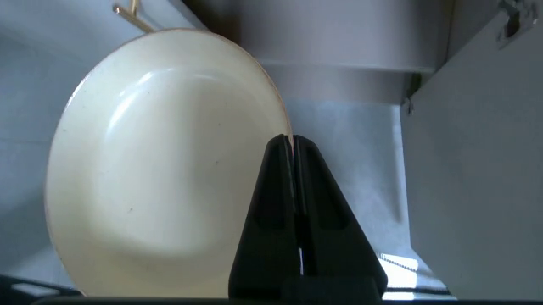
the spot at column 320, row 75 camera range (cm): 78
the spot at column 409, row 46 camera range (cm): 49
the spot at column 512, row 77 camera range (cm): 25
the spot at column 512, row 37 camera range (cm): 25
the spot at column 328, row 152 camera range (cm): 91
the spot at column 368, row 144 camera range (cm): 88
